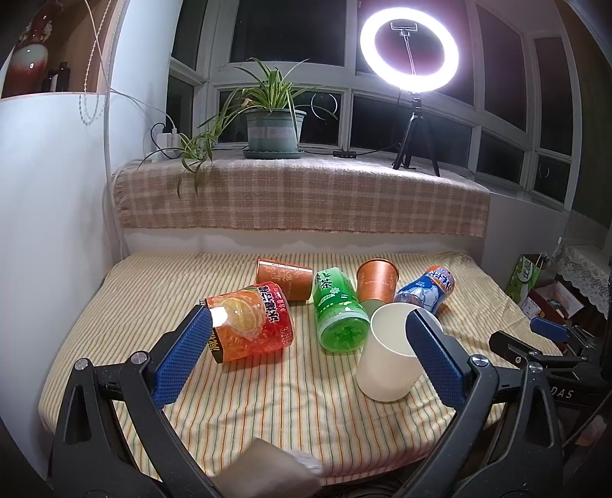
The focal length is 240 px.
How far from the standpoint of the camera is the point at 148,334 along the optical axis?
26.1 centimetres

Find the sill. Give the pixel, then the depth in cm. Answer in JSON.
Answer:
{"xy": [302, 199], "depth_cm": 45.6}

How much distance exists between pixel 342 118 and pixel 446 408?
1216mm

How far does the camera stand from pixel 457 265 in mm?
476

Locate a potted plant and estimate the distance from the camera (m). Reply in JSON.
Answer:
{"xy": [274, 128], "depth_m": 0.481}

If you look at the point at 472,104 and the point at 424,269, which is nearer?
the point at 424,269

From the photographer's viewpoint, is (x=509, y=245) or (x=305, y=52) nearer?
(x=509, y=245)

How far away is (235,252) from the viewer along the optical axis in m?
0.496

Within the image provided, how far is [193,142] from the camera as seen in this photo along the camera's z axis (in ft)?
1.215

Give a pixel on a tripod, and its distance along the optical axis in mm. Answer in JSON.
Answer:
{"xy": [415, 118], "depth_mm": 479}

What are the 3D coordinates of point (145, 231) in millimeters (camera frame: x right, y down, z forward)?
(-373, -25, 452)

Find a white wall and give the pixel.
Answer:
(50, 215)

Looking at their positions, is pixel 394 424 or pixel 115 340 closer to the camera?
pixel 394 424

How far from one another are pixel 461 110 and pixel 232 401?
65.35 inches

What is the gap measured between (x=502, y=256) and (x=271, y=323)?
771mm

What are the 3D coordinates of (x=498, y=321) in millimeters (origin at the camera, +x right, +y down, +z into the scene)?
(353, 145, 307)

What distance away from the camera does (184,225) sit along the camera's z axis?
454 mm

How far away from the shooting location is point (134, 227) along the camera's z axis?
445 millimetres

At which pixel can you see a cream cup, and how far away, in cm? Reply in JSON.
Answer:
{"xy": [386, 360], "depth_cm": 17.8}

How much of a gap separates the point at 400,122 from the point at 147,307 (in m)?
1.358

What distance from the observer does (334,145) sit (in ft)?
3.849

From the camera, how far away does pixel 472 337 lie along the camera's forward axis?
0.903 feet
